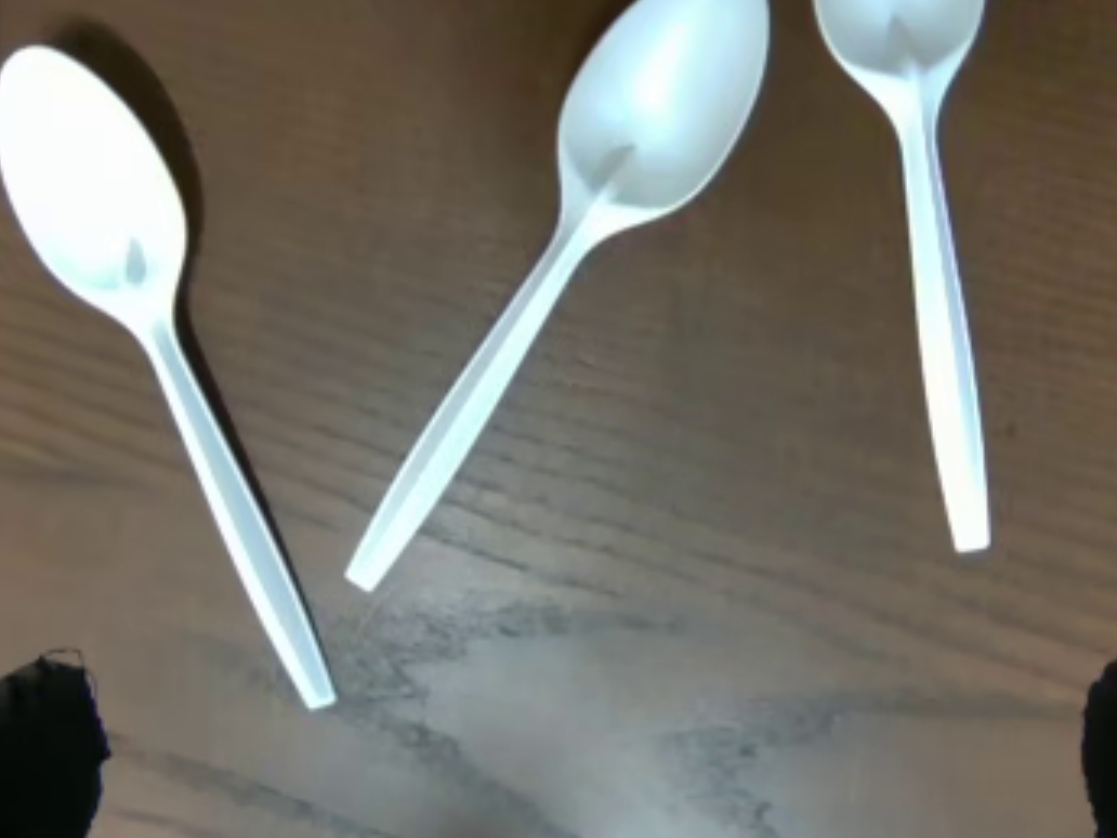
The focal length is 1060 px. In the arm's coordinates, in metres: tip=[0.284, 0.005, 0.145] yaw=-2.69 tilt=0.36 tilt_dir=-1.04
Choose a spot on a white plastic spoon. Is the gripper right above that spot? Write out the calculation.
White plastic spoon: at (660, 92)
Going straight down, the gripper lands at: (595, 429)
Error right in the picture ≈ 0.014 m
Error up in the picture ≈ 0.077 m
Picture right, in the arm's axes = (cos(yaw), sin(yaw)) = (cos(-2.69), sin(-2.69)) = (-0.900, -0.436)
Picture up, in the arm's axes = (-sin(yaw), cos(yaw)) = (0.436, -0.900)
Move = error right * picture right + error up * picture up = 0.014 * (-0.900, -0.436) + 0.077 * (0.436, -0.900) = (0.021, -0.075) m
Target = tip + move = (0.284, 0.005) + (0.021, -0.075) = (0.305, -0.070) m
Distance to move = sqrt(0.021^2 + (-0.075)^2) = 0.078 m
Lined up (within 0.02 m)? 0.078 >= 0.02, so no
